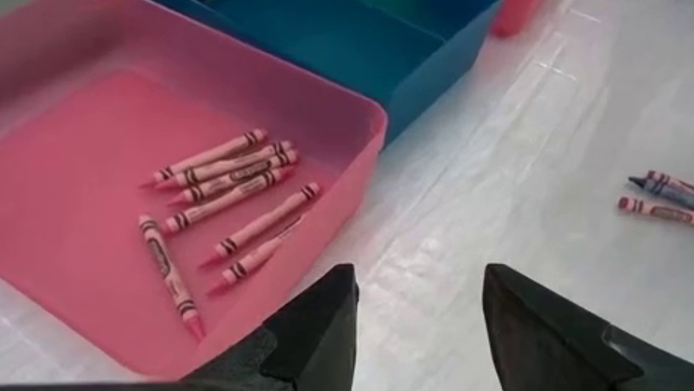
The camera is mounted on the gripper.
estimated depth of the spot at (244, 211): 310 mm
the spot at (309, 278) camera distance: 287 mm
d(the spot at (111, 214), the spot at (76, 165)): 52 mm
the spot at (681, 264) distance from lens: 309 mm
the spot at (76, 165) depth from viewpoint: 328 mm
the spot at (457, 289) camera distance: 287 mm
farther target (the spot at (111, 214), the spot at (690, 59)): the spot at (690, 59)
